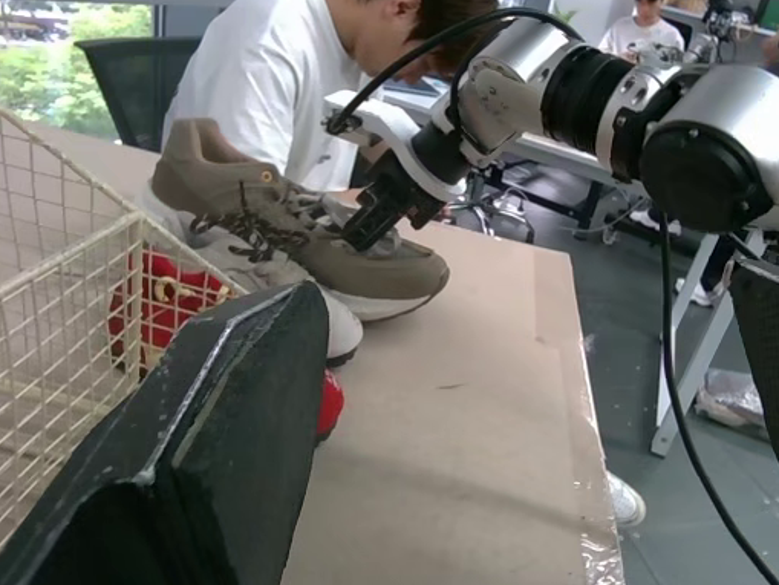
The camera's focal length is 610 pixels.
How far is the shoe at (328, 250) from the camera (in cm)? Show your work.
Actual size ≈ 22.4 cm
Edge pixels: (163, 152), (421, 305)
Size in pixels = √((421 - 163)² + (305 - 152)²) = 300 px
Depth = focal length · actual size / size in pixels = 610 · 22.4 / 300 = 45.5 cm
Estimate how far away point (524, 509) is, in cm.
33.2
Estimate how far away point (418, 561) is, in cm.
28.7
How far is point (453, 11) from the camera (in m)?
0.87
